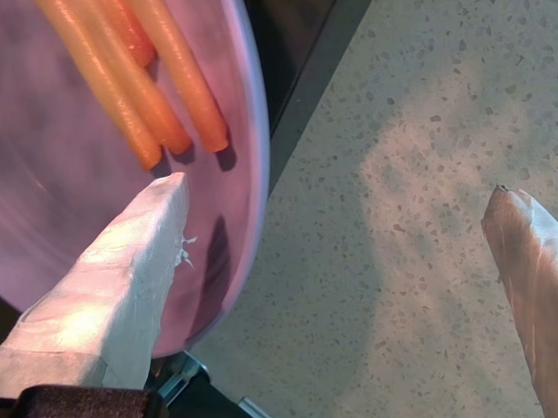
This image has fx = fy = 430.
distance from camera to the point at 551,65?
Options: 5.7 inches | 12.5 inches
5.7 inches
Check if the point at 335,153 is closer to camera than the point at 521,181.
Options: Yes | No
No
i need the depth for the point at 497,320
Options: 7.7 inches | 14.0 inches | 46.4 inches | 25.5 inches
7.7 inches
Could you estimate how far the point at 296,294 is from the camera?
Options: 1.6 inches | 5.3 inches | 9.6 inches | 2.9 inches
9.6 inches
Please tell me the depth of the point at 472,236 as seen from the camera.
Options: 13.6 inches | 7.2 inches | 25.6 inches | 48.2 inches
7.2 inches
